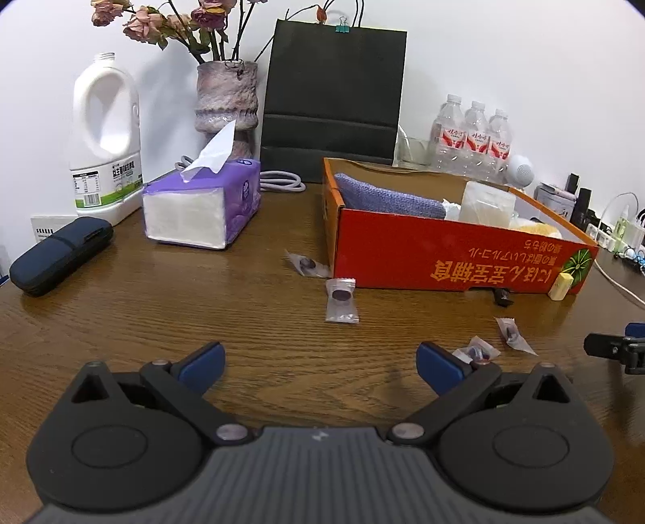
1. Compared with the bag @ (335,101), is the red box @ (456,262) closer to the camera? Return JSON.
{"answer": true}
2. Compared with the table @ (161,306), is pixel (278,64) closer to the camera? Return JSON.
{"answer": false}
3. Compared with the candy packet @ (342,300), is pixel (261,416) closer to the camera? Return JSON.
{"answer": true}
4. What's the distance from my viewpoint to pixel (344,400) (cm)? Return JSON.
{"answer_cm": 16.1}
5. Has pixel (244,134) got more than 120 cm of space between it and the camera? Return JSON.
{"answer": false}
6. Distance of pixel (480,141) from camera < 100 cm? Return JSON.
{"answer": true}
